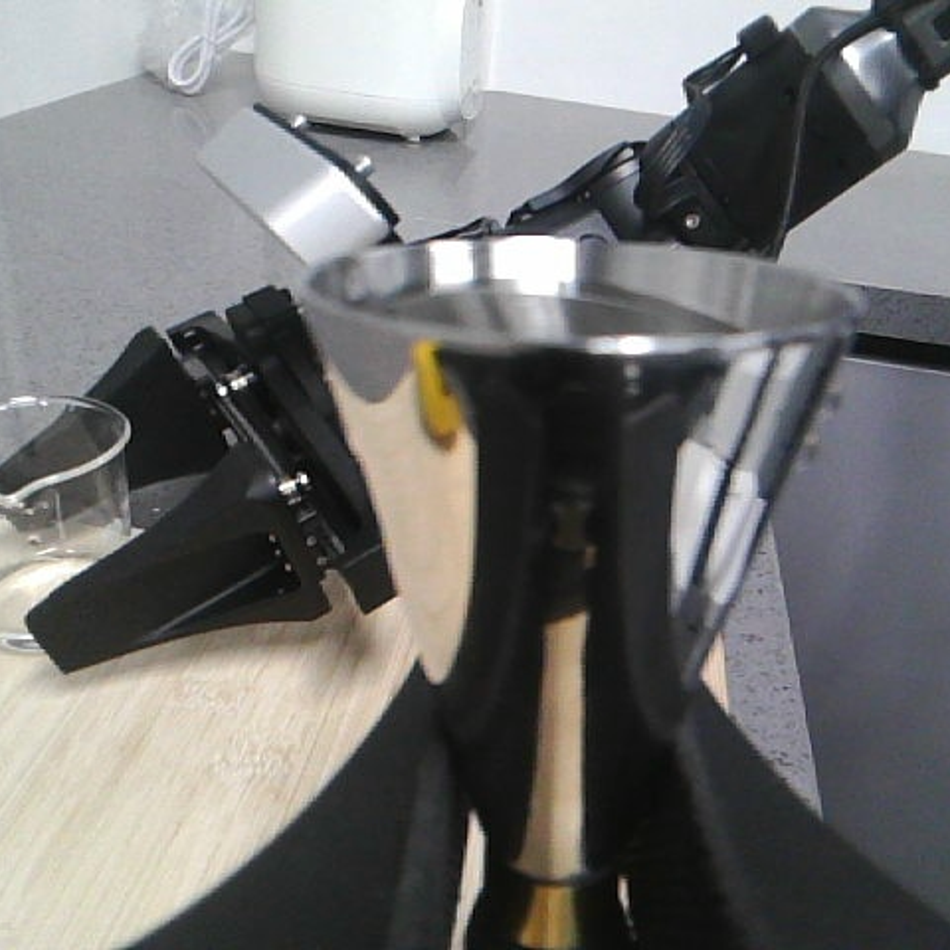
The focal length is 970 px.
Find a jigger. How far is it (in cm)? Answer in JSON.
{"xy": [574, 420], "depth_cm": 6.3}
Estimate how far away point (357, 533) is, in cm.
26.2
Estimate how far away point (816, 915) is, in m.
0.062
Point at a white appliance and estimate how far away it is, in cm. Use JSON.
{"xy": [392, 68], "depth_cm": 89.0}
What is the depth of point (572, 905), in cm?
9.4
